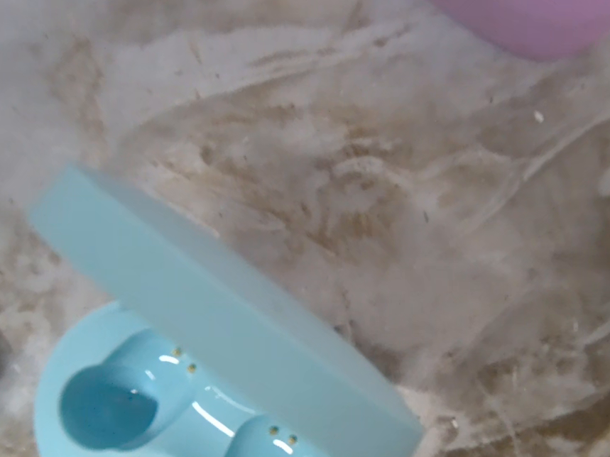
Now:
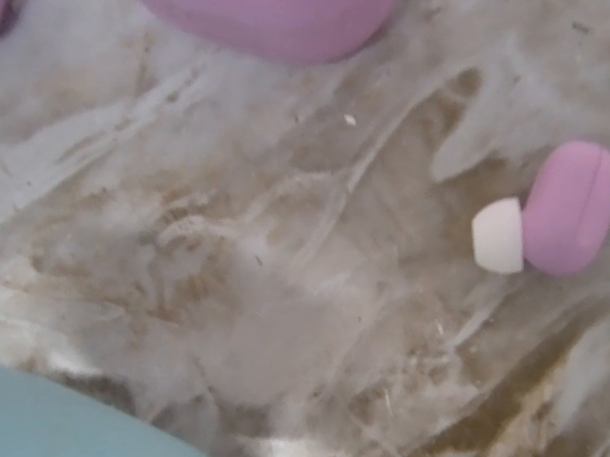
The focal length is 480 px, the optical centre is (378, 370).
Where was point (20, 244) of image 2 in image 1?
[194, 131]
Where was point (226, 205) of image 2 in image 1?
[407, 157]
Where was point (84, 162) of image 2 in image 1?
[279, 74]
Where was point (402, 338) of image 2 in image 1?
[540, 324]
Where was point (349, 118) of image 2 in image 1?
[538, 114]
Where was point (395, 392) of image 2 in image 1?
[523, 371]
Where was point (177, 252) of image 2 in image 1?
[349, 186]
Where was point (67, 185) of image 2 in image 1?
[257, 90]
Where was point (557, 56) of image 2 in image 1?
out of view
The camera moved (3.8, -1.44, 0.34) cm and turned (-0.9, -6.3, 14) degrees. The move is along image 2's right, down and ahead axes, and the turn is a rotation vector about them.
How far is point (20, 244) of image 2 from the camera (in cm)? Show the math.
Same point in image 1: (194, 131)
Lens distortion: small, but non-square pixels can throw off triangulation
Estimated depth ≈ 10.2 cm
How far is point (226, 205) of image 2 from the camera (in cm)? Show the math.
Same point in image 1: (407, 157)
Lens distortion: small, but non-square pixels can throw off triangulation
Estimated depth ≈ 9.9 cm
